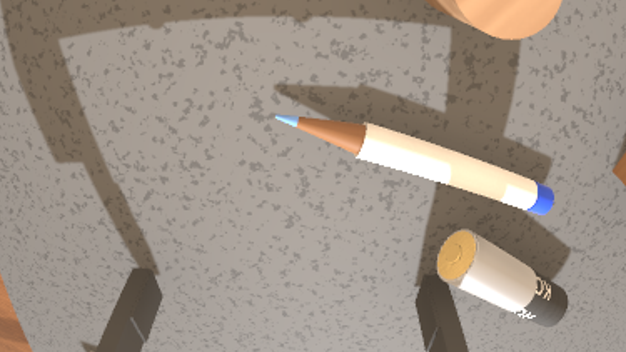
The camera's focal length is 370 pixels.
> What's the horizontal offset of the battery from the tool tip in this view? Give it in cm. Roughly is fine.
7cm right or so.
> What's the sideways correction so the jaws line up with the pen? Give it in cm. Roughly is fine.
Approximately 4cm right.
> sideways offset the surface at (69, 206) vs gripper
Give it in cm. Roughly is fine.
8cm left, approximately.
> The surface at (186, 282), relative to the gripper: left side or right side?
For the surface at (186, 282), it's left.
> Work out how far left or right the surface at (39, 174) is from the claw. Give it in cm. Roughly is fine.
9cm left, more or less.
> Checking: how far is the pen from my camera right now? Give it in cm. Roughly is fine.
Its depth is about 9cm.
